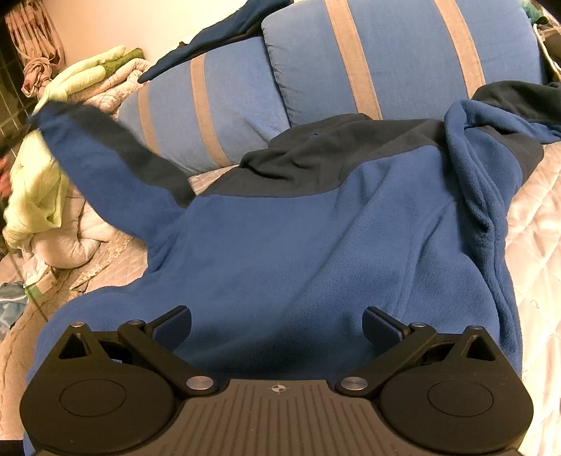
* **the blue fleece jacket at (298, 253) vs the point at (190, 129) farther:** point at (190, 129)
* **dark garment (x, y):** (217, 35)
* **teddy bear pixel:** No teddy bear in view.
